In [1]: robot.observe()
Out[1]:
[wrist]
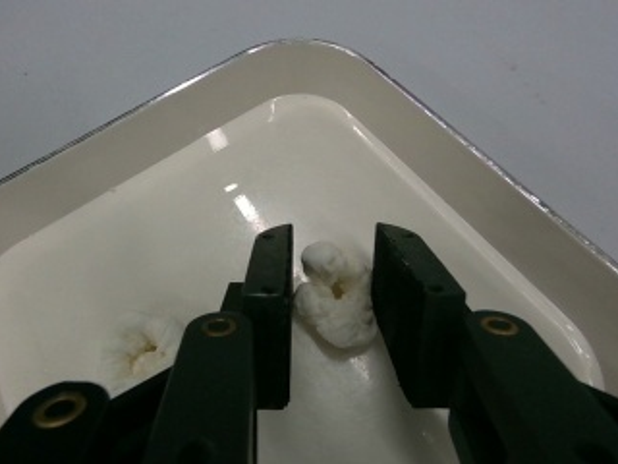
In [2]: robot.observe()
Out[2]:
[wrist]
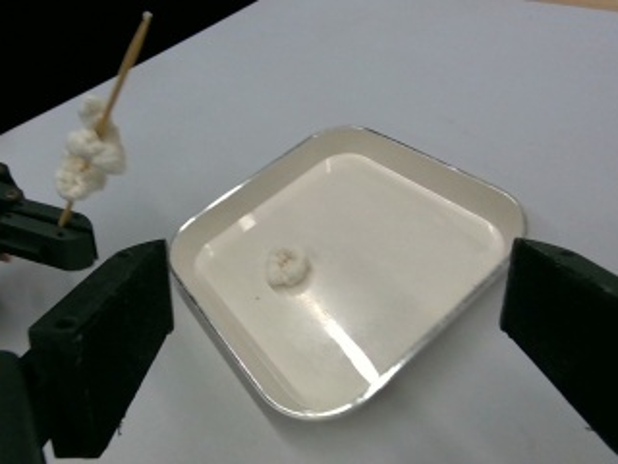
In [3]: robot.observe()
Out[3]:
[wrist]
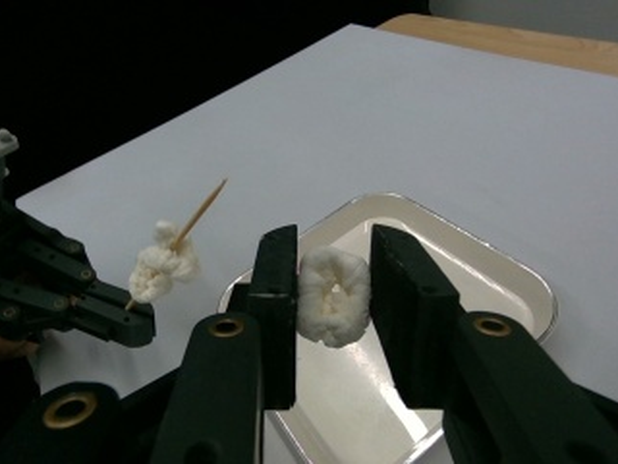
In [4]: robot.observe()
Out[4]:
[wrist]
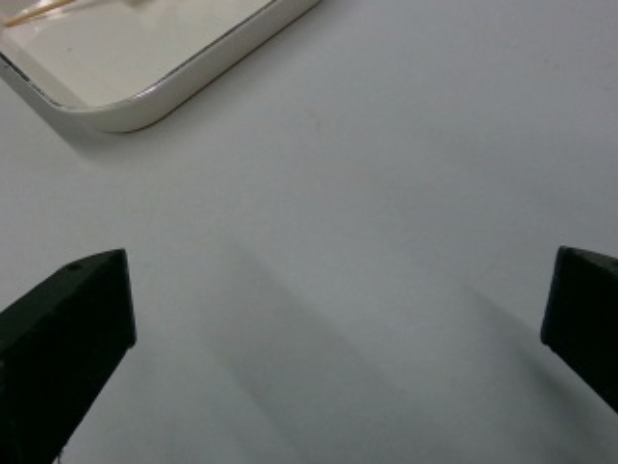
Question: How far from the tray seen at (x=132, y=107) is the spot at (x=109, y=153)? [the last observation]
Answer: 0.9 inches

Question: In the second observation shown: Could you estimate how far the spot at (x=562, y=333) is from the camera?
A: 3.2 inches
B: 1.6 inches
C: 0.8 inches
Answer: A

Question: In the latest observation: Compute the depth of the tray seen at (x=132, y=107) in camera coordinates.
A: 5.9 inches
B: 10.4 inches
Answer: A

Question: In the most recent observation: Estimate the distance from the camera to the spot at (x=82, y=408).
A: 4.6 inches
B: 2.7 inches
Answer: B

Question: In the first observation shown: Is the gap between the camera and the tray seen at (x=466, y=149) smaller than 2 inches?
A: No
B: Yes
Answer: A

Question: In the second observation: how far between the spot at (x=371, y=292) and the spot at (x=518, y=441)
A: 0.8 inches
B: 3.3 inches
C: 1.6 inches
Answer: B

